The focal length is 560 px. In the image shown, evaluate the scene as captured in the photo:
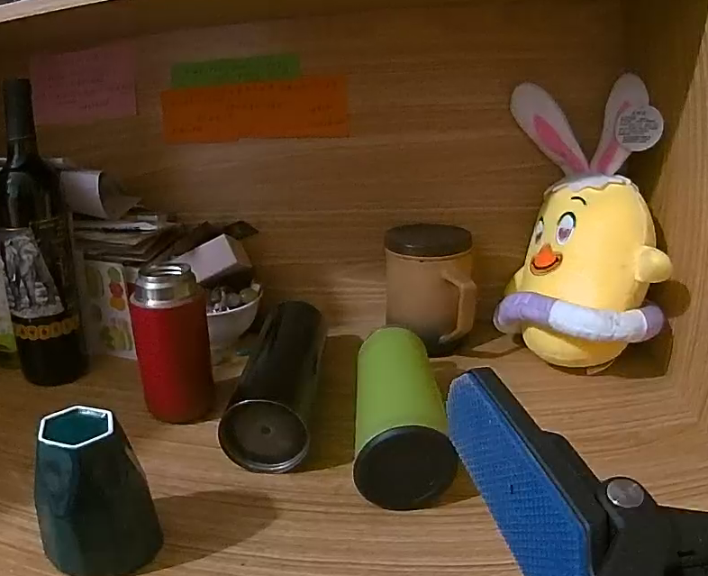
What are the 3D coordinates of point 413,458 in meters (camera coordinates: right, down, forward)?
(0.041, 0.105, 0.335)

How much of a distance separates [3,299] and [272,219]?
307 millimetres

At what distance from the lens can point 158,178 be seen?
60.6 centimetres

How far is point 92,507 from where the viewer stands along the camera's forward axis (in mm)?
257

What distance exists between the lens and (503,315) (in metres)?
0.520

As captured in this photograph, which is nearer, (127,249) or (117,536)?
(117,536)

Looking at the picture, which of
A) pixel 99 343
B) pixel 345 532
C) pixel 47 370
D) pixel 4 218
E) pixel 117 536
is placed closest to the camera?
pixel 117 536

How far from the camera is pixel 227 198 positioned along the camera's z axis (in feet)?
2.002

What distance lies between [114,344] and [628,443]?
0.504 meters

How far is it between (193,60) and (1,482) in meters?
0.471

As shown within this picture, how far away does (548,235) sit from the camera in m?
0.501

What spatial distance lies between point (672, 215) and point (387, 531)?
0.377 metres

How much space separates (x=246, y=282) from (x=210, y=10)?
0.284 m

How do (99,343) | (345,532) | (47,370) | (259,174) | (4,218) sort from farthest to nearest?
(259,174), (99,343), (47,370), (4,218), (345,532)

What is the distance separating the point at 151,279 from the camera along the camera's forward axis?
0.406 meters

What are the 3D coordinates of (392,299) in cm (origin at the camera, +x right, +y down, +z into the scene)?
(3.9, 1.2, 56.4)

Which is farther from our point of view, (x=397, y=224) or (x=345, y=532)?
(x=397, y=224)

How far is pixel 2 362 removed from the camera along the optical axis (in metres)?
0.509

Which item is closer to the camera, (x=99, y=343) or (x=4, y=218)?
(x=4, y=218)

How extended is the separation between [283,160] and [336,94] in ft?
0.306

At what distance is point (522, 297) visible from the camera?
486 millimetres

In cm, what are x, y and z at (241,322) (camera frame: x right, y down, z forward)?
(-11.5, 3.6, 56.7)

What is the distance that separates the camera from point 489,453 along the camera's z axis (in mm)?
103
